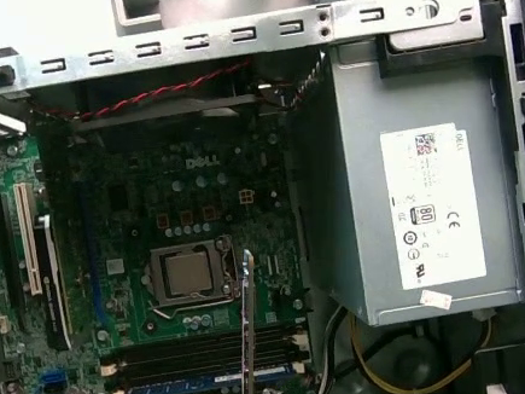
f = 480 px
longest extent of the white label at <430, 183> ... 7.7cm
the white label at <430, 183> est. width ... 4.2cm
